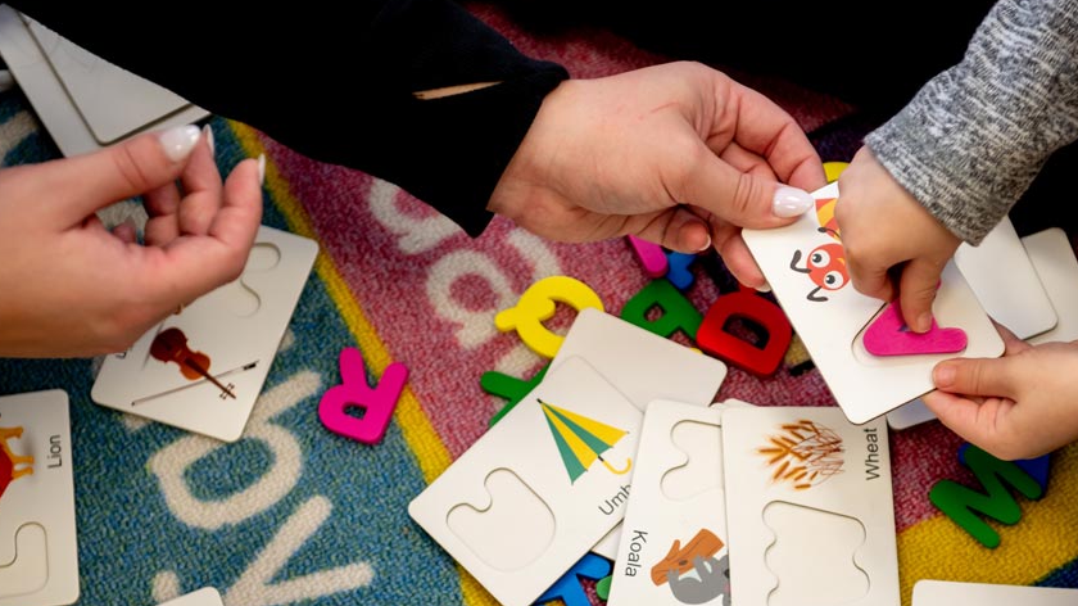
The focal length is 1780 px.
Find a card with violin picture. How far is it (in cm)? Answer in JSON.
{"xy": [213, 346], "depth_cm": 82.2}
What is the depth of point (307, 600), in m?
0.802
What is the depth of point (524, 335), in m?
0.826
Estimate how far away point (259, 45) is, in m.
0.718
